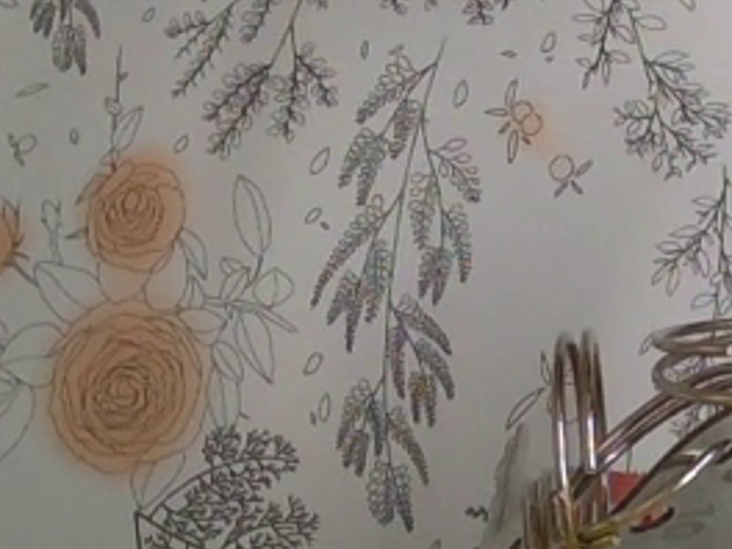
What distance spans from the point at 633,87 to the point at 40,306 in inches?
5.99

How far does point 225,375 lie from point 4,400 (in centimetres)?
5.7

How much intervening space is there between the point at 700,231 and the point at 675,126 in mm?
25

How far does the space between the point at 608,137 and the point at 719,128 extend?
2.5cm

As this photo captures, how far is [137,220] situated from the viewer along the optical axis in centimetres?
27.3

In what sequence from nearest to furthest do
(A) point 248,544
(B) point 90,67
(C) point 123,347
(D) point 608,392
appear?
1. (D) point 608,392
2. (A) point 248,544
3. (C) point 123,347
4. (B) point 90,67

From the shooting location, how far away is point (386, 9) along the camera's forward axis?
0.26 metres

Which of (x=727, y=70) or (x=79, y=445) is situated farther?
(x=79, y=445)

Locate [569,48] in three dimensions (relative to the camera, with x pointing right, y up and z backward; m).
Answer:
(0.047, 0.052, -0.245)

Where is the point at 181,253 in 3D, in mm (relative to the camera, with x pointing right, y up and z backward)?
(-43, 5, -267)

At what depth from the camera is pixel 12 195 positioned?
0.940 ft

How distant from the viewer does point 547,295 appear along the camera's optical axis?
0.23 metres

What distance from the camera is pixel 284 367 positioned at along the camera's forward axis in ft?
0.83

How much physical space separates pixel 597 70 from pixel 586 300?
0.05 meters

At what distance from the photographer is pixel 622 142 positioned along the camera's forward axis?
23.6 cm

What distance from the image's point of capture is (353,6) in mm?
265

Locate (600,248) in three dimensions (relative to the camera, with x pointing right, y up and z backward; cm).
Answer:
(5.1, 0.6, -23.3)

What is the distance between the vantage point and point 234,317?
25.9 centimetres

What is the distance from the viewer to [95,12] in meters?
0.29

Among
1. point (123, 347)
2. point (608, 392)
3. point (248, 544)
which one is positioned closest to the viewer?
point (608, 392)

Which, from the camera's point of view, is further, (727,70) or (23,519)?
(23,519)

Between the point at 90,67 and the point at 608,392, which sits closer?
the point at 608,392

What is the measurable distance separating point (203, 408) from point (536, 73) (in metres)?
0.11
